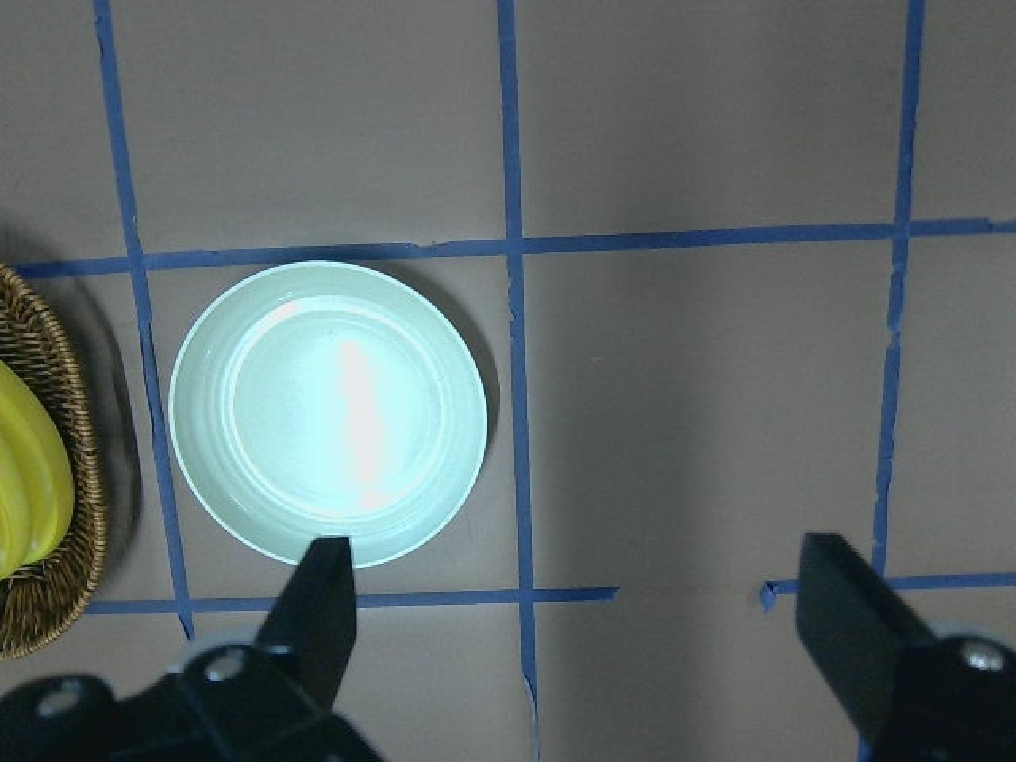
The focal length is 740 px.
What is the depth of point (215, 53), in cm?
44.0
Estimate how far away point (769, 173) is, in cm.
45.2
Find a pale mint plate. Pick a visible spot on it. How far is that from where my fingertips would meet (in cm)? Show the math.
Where the fingertips would meet: at (574, 558), depth ~ 15.9 cm
Pale mint plate: at (327, 415), depth ~ 47.8 cm
Ahead = object depth - fingertip depth = 47.8 - 15.9 = 31.9 cm
Right of the fingertips ~ -13.5 cm
Down from the fingertips ~ -1.5 cm
Straight-line distance = sqrt(ahead**2 + right**2 + down**2) = sqrt(31.9**2 + (-13.5)**2 + (-1.5)**2) = 34.7 cm
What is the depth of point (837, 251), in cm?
46.1
